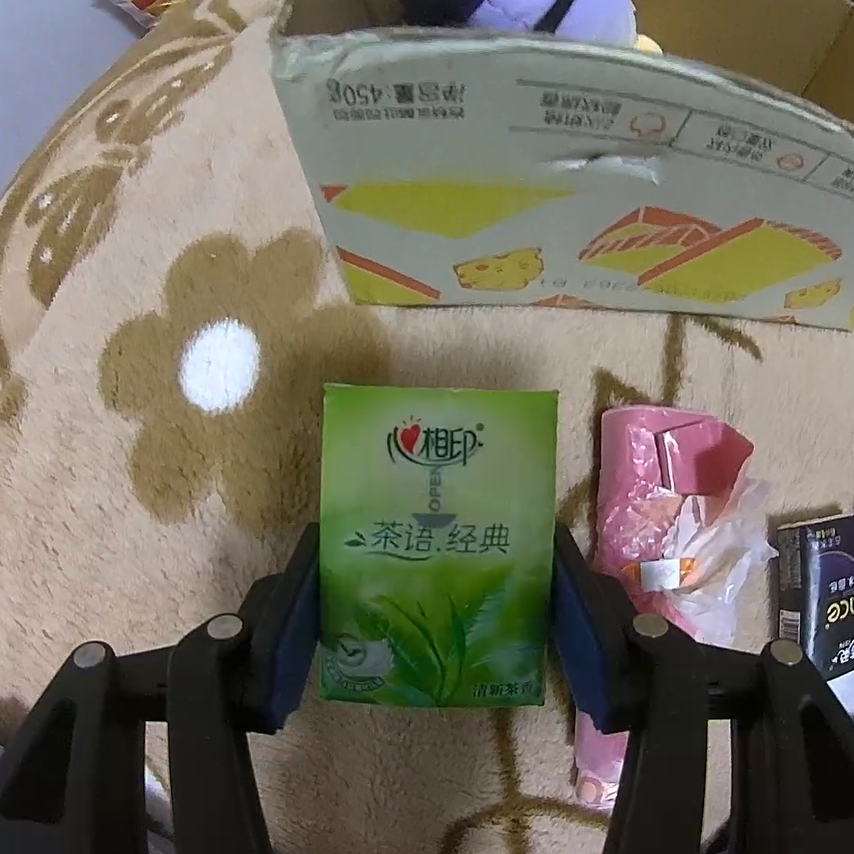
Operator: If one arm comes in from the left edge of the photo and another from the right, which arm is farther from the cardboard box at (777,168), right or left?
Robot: left
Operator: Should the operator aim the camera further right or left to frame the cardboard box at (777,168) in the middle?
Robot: right
